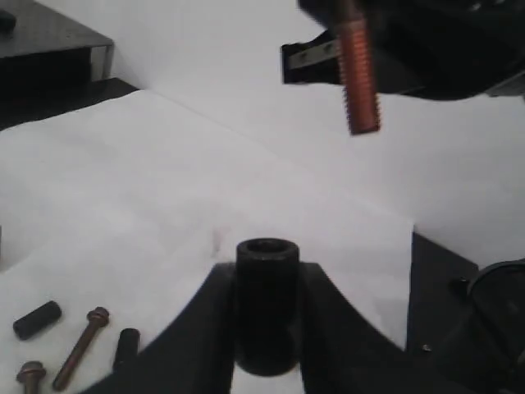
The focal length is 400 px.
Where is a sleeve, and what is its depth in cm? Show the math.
Pixel: (268, 272)
Edge pixels: (267, 238), (267, 376)
Span in pixels = 376 − 238 = 138 px
True span ≈ 3.5 cm
Distance = focal length × true span ÷ span in pixels = 400 × 3.5 ÷ 138 = 10.1 cm
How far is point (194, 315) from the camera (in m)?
0.09
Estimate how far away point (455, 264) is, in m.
0.68
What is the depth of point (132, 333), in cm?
38.5
